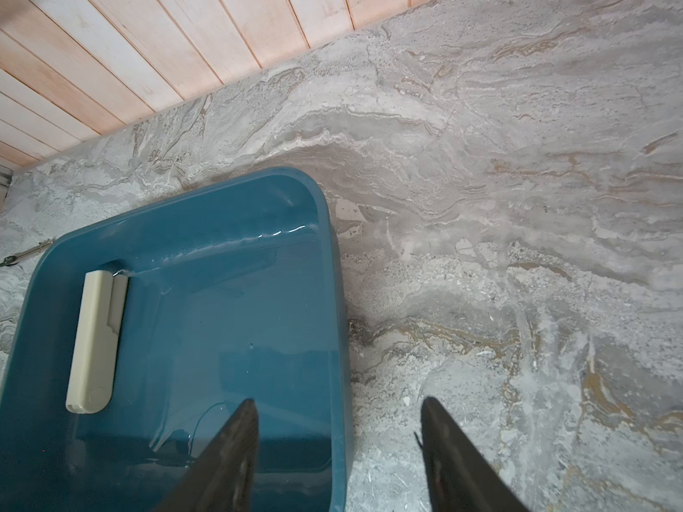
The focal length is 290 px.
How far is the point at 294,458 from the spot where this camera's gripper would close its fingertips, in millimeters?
179

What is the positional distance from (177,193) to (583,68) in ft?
1.477

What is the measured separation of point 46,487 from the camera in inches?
10.64

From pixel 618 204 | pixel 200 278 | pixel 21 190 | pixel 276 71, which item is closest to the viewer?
pixel 618 204

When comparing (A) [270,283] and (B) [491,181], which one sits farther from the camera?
(A) [270,283]

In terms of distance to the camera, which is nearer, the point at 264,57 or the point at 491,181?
the point at 491,181

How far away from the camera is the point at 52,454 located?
0.285 metres

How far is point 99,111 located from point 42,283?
0.290 m

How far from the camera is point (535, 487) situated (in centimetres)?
18.2

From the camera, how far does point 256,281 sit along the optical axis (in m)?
0.290

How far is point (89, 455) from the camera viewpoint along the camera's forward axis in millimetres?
296

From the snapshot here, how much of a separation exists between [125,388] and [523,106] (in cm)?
46.7

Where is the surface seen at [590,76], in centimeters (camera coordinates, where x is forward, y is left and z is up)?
(23.0, -20.1, 13.5)

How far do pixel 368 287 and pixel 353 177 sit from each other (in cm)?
10.5

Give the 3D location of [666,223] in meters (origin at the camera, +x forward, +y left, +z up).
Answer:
(0.191, -0.217, 0.020)

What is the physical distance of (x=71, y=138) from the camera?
0.501m

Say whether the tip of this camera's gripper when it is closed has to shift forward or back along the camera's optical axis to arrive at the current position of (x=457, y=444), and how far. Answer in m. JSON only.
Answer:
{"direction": "back", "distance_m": 0.023}

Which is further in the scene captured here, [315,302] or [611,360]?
[315,302]

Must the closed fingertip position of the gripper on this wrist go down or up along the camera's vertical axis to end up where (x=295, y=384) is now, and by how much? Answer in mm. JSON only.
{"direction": "down", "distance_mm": 54}

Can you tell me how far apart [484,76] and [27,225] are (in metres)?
0.726

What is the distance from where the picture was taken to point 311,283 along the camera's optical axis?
26.8 cm

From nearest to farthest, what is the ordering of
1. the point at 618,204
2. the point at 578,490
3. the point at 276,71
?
the point at 578,490, the point at 618,204, the point at 276,71

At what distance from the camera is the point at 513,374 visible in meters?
0.201

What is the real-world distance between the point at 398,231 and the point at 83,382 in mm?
344

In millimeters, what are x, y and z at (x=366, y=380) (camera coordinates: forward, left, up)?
(234, -20, -94)

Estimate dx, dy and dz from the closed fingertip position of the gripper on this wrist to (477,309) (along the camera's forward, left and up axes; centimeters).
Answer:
(12.2, -10.2, 1.1)

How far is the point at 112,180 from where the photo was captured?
0.446 m
